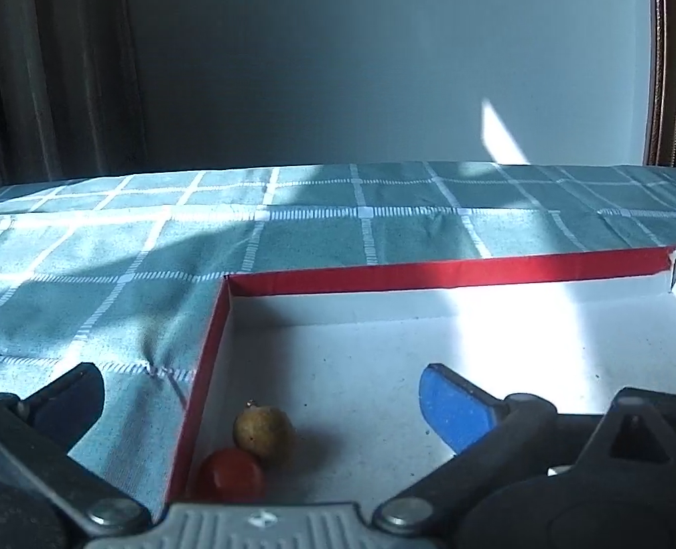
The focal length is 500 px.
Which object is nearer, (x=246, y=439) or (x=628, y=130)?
(x=246, y=439)

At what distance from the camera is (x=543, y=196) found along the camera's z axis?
1.651 feet

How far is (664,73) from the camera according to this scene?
2.584ft

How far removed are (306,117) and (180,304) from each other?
90.3cm

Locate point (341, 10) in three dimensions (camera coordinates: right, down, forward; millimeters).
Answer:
(23, -582, 999)

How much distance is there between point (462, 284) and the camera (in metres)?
0.297

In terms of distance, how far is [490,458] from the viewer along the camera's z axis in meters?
0.078

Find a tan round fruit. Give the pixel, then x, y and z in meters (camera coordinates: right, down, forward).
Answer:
[262,428], at (-0.029, 0.061, 0.189)

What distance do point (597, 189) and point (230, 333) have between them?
0.459 metres

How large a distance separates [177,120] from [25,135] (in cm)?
44.6

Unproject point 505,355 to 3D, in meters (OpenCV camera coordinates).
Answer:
(0.094, 0.045, 0.265)

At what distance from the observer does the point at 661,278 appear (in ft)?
1.008

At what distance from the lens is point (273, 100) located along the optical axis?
112.7cm

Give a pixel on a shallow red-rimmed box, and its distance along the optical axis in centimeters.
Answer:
[444,273], 29.5 centimeters

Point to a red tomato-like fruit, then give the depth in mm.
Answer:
[230, 473], 170 mm

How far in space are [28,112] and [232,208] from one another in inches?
26.54

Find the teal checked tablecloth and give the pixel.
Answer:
[75,277]

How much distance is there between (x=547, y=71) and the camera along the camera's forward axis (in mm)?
951

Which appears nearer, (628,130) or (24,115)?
(24,115)

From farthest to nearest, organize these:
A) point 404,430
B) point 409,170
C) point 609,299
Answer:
point 409,170, point 609,299, point 404,430

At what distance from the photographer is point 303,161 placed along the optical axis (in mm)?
1178
